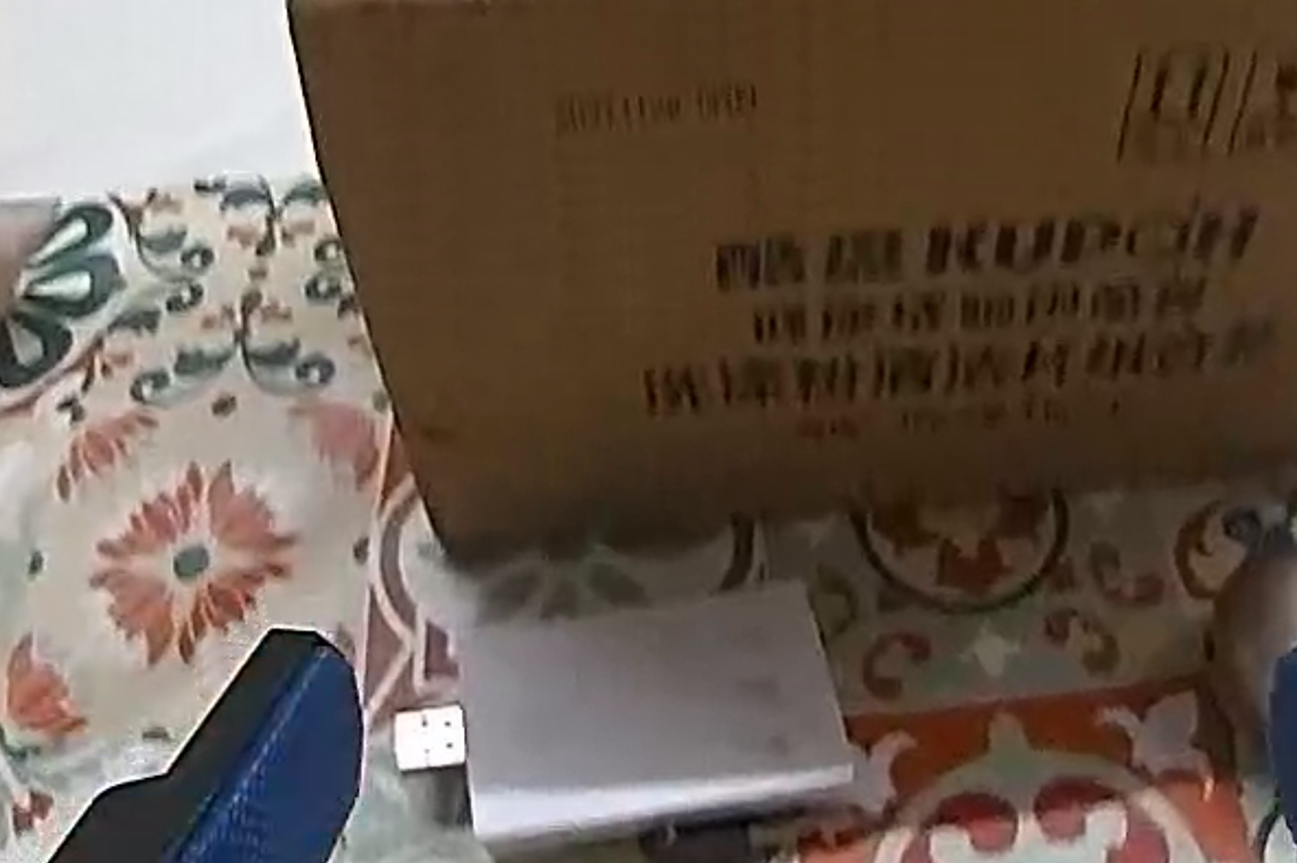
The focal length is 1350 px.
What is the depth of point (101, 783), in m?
0.247
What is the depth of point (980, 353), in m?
0.265
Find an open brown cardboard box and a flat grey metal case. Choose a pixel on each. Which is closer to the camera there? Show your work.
Open brown cardboard box: pixel (940, 95), depth ≈ 21.5 cm
Flat grey metal case: pixel (649, 712), depth ≈ 25.2 cm
Depths: 21.5 < 25.2
Answer: open brown cardboard box
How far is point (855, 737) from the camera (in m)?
0.268
